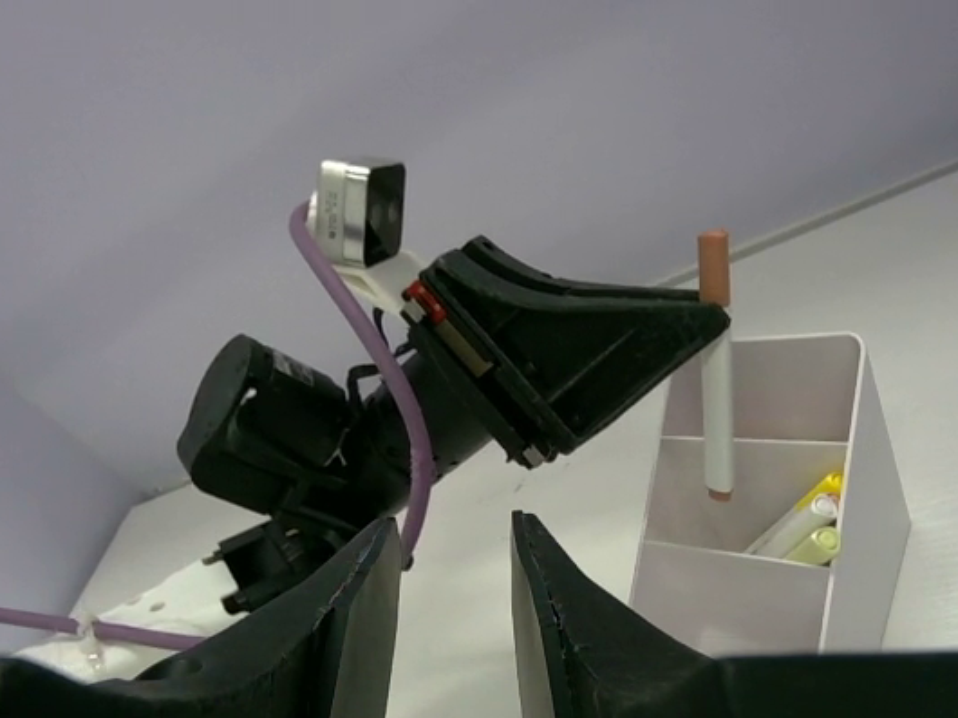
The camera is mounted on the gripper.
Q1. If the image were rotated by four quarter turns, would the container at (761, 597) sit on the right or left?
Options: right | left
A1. right

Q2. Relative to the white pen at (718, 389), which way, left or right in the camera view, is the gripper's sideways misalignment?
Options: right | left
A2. left

